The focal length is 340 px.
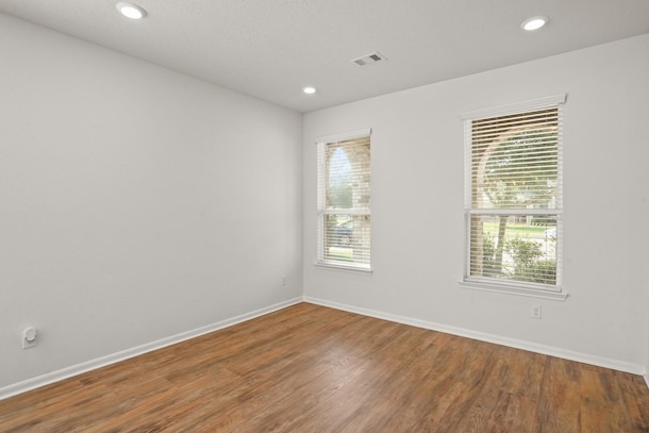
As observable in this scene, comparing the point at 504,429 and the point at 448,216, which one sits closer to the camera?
the point at 504,429

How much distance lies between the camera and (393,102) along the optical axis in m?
4.05

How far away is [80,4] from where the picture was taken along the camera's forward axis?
91.2 inches

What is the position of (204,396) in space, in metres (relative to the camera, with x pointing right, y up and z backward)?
(-0.85, -1.27, -2.43)

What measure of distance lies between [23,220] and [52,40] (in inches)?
54.6

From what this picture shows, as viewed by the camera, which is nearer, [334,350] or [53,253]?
[53,253]

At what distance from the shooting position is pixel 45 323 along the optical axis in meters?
2.60

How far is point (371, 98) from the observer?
4.23 m

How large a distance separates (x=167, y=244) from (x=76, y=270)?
783 millimetres

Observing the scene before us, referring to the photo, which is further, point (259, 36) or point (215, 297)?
point (215, 297)

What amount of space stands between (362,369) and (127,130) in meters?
2.90

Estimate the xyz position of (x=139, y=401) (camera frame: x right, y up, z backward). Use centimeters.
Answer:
(-127, -127, -236)

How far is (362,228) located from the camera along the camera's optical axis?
445cm

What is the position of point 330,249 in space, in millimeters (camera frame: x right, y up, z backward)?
(83, -460, -4781)

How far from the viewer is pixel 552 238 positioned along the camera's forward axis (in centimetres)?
313

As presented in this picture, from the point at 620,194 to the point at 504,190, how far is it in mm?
861

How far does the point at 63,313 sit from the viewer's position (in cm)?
268

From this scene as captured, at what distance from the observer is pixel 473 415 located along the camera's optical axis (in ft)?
7.23

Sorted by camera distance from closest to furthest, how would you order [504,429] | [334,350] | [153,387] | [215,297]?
[504,429] → [153,387] → [334,350] → [215,297]

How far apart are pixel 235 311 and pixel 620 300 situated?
3698mm

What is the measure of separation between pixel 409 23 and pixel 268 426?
115 inches

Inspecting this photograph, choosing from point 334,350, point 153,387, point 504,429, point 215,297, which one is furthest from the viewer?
point 215,297

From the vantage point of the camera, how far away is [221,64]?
3.26 meters
